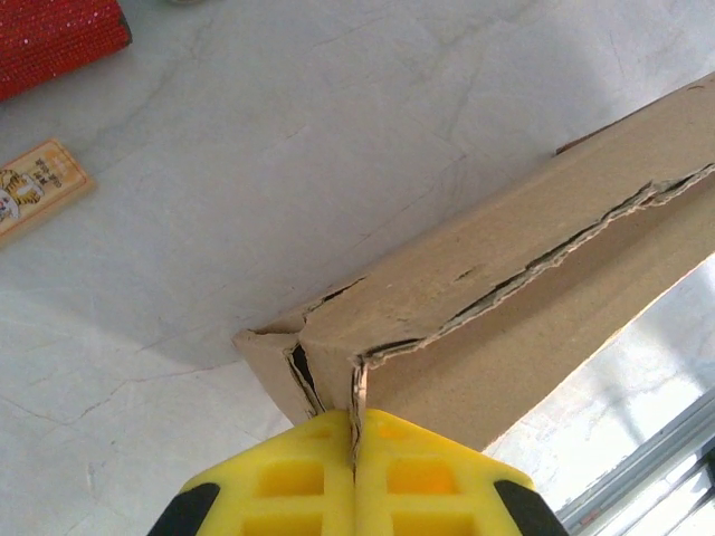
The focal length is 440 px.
In tool coordinates, the vertical delta from the gripper's pointing axis to the red glittery roll at (50, 38) is 3.2 inches up.
Measured from the fingertips, the small wooden block at (46, 179) is 8.4 inches away.
In this image, the red glittery roll at (50, 38) sits on the gripper's left.
